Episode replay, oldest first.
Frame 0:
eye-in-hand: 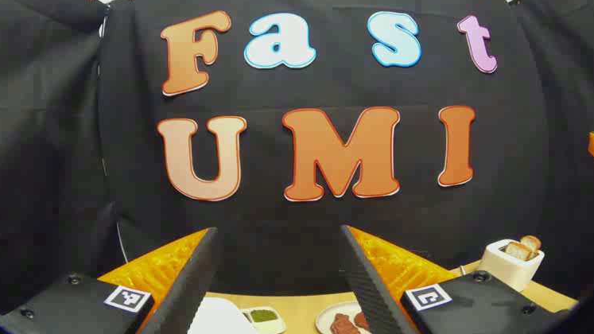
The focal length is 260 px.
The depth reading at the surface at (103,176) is 0.81 m.
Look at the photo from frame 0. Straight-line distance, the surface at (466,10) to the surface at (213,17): 1.01 m.
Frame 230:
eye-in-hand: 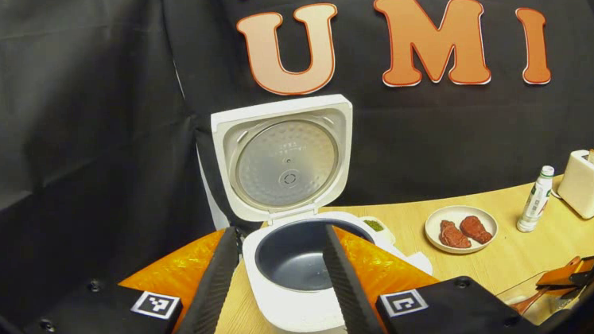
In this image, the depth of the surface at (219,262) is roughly 0.11 m.
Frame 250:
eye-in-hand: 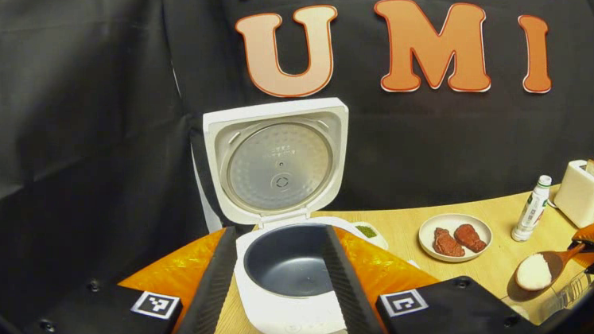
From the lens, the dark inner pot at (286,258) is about 0.51 m away.
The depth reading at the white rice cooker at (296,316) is 0.28 m.
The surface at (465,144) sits 0.65 m from the camera.
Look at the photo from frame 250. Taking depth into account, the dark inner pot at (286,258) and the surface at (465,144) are 0.62 m apart.
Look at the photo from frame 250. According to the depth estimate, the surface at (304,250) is 0.52 m from the camera.
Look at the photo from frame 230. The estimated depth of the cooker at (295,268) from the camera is 0.49 m.
